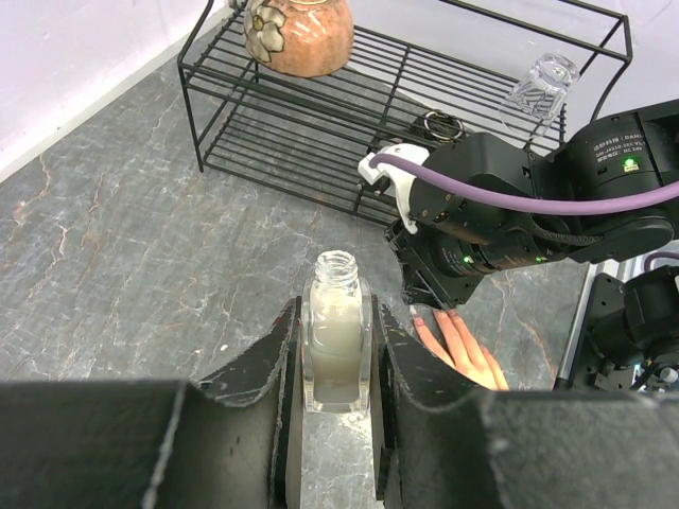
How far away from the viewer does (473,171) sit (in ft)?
0.815

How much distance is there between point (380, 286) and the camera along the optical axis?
1.707ft

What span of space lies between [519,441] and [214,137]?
0.612 metres

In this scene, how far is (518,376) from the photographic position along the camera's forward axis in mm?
493

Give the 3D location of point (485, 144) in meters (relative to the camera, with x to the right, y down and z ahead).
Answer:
(0.087, -0.069, 0.257)

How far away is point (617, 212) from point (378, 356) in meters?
0.191

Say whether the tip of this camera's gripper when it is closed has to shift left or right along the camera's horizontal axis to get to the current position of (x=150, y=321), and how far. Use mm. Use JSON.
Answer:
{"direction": "left", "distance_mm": 214}

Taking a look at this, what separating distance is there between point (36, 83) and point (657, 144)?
65.3cm

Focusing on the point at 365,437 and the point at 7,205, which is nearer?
the point at 365,437

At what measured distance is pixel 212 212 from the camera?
53.3 centimetres

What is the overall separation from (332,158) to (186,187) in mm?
206

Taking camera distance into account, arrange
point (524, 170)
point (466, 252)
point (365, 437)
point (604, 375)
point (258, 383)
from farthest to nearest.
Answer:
point (604, 375), point (365, 437), point (466, 252), point (524, 170), point (258, 383)

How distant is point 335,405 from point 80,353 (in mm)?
414

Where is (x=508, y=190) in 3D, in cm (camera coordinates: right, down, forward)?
(10.1, -4.0, 25.6)

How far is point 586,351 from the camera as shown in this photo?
51.3 cm

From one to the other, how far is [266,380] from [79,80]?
659 mm

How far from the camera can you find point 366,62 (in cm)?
71.3

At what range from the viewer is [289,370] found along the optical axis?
99mm

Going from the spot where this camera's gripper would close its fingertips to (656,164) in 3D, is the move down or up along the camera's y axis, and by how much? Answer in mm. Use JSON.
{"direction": "up", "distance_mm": 69}

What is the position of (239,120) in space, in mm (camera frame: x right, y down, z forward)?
(-157, -199, 610)

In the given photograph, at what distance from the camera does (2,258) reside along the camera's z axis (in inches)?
18.27

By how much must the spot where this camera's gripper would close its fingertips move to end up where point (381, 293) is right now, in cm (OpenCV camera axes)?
(4.6, 2.8, 36.7)

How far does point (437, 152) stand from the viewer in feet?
0.939

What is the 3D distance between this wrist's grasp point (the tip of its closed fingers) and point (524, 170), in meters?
0.186

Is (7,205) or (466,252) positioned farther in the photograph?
(7,205)

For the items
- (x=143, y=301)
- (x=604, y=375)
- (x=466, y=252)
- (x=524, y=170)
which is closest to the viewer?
(x=524, y=170)

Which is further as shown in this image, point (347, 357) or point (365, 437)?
point (365, 437)
